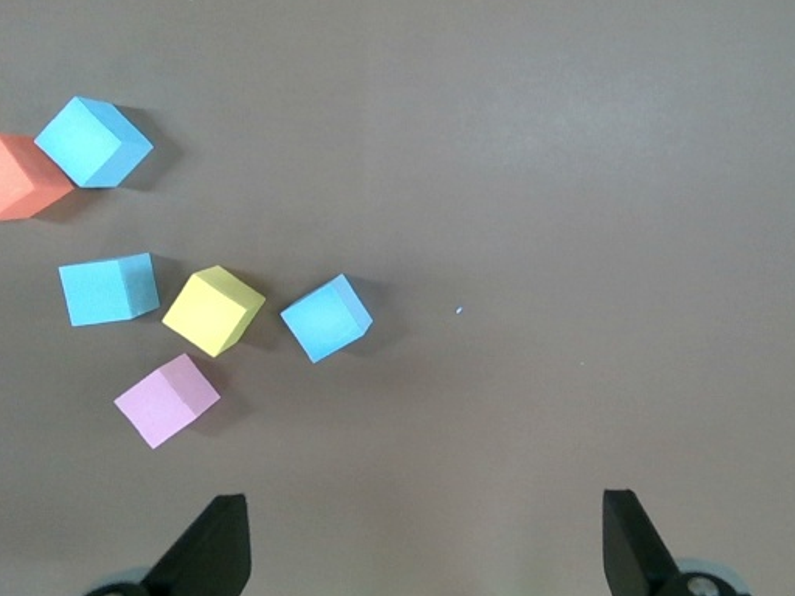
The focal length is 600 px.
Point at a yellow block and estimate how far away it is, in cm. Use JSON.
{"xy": [216, 304], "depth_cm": 58.3}
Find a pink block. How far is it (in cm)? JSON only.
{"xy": [168, 401], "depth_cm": 59.3}
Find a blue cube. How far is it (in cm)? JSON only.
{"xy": [329, 318], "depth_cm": 58.6}
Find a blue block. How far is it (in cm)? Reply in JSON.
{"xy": [87, 140], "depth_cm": 55.9}
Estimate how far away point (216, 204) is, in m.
0.626
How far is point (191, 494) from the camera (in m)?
0.681
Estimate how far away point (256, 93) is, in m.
0.607
